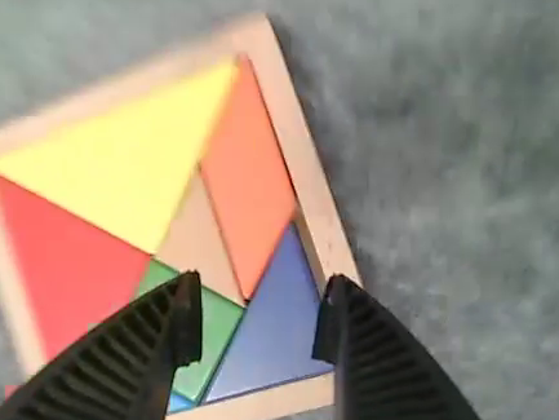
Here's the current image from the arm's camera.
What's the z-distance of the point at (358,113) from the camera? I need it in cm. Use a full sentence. The distance between the lens and the point at (358,113) is 18.6cm.
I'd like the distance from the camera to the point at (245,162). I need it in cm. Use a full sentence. Measured from the camera, the point at (245,162) is 18.3cm away.
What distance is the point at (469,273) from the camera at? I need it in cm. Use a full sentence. Measured from the camera, the point at (469,273) is 18.4cm away.
